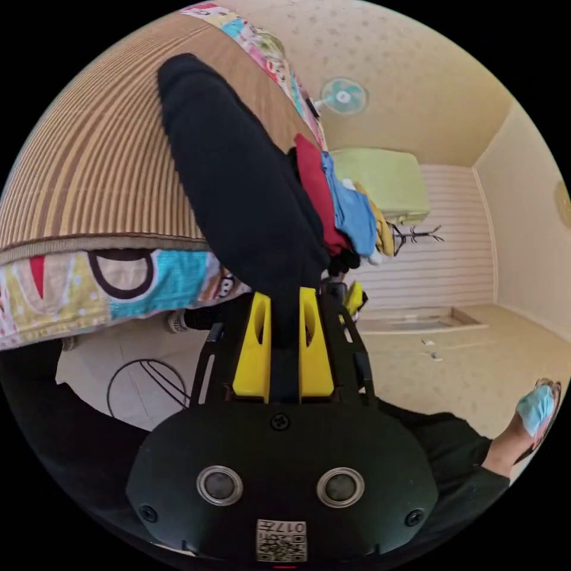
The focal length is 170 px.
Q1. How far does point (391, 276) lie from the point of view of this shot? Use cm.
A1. 193.8

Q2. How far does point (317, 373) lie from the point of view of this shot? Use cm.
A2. 6.8

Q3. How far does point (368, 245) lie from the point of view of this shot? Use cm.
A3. 43.8

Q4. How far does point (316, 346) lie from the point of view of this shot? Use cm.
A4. 7.9

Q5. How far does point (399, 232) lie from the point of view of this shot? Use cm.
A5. 165.0

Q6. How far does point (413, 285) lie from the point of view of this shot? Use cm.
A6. 183.0

